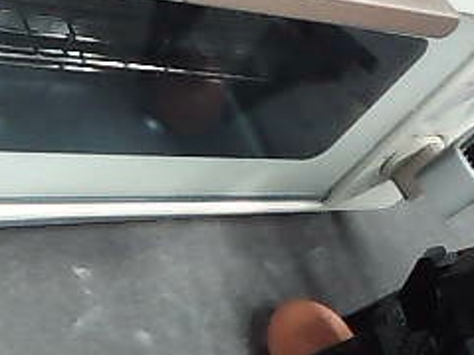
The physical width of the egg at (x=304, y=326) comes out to 3.8 cm.
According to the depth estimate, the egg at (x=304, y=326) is 45.8 cm from the camera.
